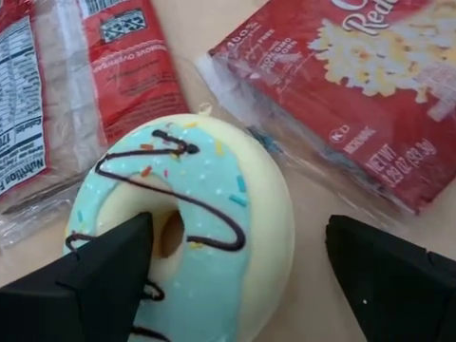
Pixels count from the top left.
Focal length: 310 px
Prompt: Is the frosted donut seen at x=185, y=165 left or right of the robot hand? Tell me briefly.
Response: Left for the frosted donut seen at x=185, y=165.

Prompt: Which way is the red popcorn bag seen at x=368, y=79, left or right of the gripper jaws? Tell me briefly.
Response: Confirmed: right.

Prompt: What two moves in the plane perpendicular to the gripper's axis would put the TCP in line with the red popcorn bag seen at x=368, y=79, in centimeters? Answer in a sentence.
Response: You'd move 4.6 centimeters to the right and 4.9 centimeters up.

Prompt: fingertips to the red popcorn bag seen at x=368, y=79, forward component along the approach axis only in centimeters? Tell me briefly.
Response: 1.7 centimeters in the pointing direction.

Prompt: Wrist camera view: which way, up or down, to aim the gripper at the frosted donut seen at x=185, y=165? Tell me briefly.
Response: In the picture, up.

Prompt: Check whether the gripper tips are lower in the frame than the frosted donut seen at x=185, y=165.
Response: Yes.

